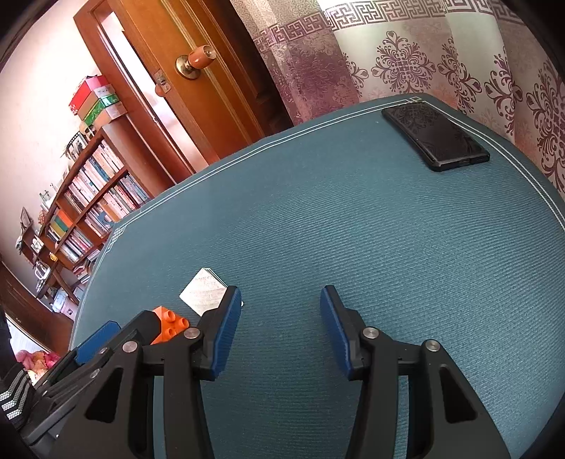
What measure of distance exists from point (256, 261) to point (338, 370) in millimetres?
107

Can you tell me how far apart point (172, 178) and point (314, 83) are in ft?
3.51

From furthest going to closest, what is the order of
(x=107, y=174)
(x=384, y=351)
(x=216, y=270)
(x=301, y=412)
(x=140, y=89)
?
1. (x=107, y=174)
2. (x=140, y=89)
3. (x=216, y=270)
4. (x=301, y=412)
5. (x=384, y=351)

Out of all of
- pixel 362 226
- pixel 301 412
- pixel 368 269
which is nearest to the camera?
pixel 301 412

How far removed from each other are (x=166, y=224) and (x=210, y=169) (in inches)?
5.23

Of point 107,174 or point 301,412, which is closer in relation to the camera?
point 301,412

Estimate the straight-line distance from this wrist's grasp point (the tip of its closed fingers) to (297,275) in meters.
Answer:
0.03

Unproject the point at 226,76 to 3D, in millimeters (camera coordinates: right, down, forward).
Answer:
(-140, -427, 453)

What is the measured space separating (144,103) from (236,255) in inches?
47.11

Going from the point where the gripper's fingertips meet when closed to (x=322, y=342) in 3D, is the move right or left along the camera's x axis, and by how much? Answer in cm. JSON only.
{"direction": "right", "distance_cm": 2.4}

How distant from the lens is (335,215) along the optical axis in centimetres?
17.1

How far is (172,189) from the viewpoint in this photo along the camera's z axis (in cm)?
40.7

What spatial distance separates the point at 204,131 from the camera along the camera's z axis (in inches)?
15.85

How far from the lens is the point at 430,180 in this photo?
147 millimetres

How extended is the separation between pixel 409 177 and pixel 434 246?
7.5 centimetres

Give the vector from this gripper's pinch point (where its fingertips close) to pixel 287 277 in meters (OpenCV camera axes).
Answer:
(0.005, -0.007, 0.024)

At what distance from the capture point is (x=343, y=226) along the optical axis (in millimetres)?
160

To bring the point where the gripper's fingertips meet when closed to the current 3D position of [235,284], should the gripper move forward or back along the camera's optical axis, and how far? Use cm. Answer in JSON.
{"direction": "forward", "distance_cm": 4.1}

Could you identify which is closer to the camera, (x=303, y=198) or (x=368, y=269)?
(x=368, y=269)

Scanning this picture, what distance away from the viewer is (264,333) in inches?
5.16

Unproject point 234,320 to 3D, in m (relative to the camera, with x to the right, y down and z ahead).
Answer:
(-0.022, 0.041, 0.100)

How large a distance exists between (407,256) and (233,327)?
0.11 meters

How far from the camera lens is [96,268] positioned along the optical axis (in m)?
0.37

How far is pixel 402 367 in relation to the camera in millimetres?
61

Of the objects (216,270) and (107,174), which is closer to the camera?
(216,270)

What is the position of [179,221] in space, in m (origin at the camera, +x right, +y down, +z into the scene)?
(-0.145, -0.022, 0.295)

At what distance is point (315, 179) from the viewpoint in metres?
0.22
